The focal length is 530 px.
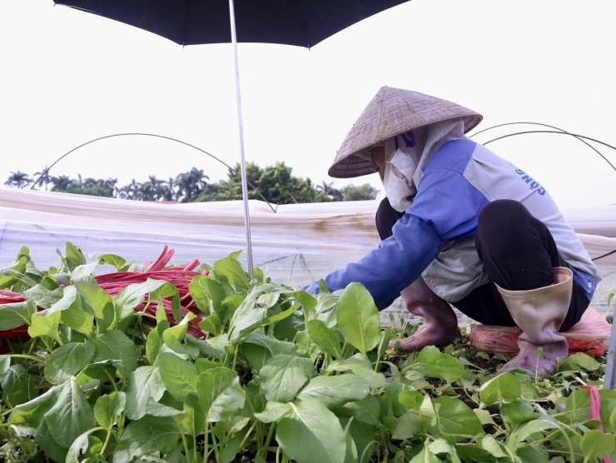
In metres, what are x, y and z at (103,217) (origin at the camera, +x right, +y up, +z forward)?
(-0.78, 0.05, 2.01)

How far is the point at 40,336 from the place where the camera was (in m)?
0.67

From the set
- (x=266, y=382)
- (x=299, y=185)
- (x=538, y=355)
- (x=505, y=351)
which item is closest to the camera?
(x=266, y=382)

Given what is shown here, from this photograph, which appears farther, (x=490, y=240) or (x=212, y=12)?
(x=212, y=12)

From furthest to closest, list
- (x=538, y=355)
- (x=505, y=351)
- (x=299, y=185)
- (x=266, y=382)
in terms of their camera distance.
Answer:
(x=299, y=185)
(x=505, y=351)
(x=538, y=355)
(x=266, y=382)

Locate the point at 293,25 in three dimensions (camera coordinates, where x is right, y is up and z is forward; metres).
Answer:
(-0.05, 0.67, 1.72)

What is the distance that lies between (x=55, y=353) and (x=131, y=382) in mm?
106

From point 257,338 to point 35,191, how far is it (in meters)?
1.79

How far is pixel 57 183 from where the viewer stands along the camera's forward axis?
30.1m

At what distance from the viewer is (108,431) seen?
1.70 feet

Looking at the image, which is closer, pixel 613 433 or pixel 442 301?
pixel 613 433

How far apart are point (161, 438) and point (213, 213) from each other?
5.13ft

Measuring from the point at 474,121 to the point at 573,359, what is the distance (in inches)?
23.1

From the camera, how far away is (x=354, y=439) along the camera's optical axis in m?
0.54

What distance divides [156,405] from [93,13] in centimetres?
144

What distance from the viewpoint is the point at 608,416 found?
1.77ft

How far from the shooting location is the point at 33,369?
0.70 metres

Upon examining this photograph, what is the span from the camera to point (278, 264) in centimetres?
203

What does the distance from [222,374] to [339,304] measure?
0.16 m

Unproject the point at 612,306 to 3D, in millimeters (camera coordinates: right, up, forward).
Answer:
(1005, -246, 1753)

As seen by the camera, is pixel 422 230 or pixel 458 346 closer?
pixel 422 230

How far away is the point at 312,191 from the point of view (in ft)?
65.7

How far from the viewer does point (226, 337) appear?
1.91ft
